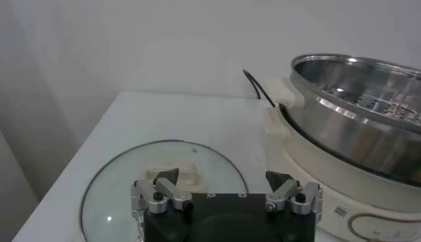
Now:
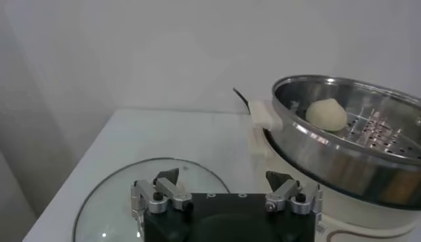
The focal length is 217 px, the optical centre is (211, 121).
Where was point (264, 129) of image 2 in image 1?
[281, 109]
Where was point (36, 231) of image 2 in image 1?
[41, 209]
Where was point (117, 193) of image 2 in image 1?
[124, 173]
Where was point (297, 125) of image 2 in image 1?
[321, 100]
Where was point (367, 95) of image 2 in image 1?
[391, 76]
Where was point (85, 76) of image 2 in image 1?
[90, 56]
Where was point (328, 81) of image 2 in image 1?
[349, 61]
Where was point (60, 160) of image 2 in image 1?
[64, 144]
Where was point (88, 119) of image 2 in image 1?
[92, 102]
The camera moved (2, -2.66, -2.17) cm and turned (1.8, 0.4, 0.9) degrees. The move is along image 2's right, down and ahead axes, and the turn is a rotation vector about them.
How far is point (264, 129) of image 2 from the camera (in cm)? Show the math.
Match in image 1: (281, 109)
Lens distortion: small
Without the rotation = (281, 109) rotated by (-1.8, -0.4, -0.9) degrees = (279, 115)
Parallax in x = 279 - 264 = 15 px
Pixels from centre = 279 - 211 = 68 px
Depth = (focal length * move right - pixels from centre * move ahead) / parallax = (217 * 2 - 68 * (-2.17)) / 15 = (434 - (-147.56)) / 15 = 581.56 / 15 = 38.8 cm
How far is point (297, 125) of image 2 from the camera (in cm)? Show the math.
Match in image 1: (321, 100)
Lens distortion: small
Without the rotation = (321, 100) rotated by (-1.8, -0.4, -0.9) degrees = (319, 105)
Parallax in x = 319 - 297 = 22 px
Pixels from centre = 319 - 211 = 108 px
Depth = (focal length * move right - pixels from centre * move ahead) / parallax = (217 * 2 - 108 * (-2.17)) / 22 = (434 - (-234.36)) / 22 = 668.36 / 22 = 30.4 cm
